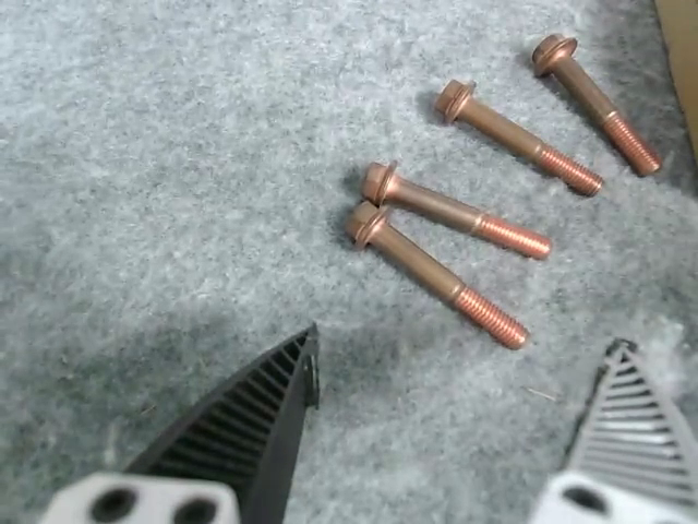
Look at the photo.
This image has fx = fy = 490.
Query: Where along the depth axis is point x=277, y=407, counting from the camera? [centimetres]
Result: Point x=277, y=407 sits 10.3 centimeters from the camera.
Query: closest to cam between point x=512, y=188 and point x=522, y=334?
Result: Comparing point x=512, y=188 and point x=522, y=334, the smaller distance from the camera belongs to point x=522, y=334.
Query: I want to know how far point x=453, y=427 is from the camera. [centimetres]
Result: The picture puts point x=453, y=427 at a depth of 16.4 centimeters.
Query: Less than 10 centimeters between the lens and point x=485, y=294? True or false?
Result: False.
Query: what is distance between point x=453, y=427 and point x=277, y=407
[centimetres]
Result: The Euclidean distance from point x=453, y=427 to point x=277, y=407 measures 8.2 centimeters.
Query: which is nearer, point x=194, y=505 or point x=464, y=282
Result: Between point x=194, y=505 and point x=464, y=282, the one more in the foreground is point x=194, y=505.
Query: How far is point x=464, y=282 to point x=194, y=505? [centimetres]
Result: Point x=464, y=282 and point x=194, y=505 are 13.6 centimeters apart.
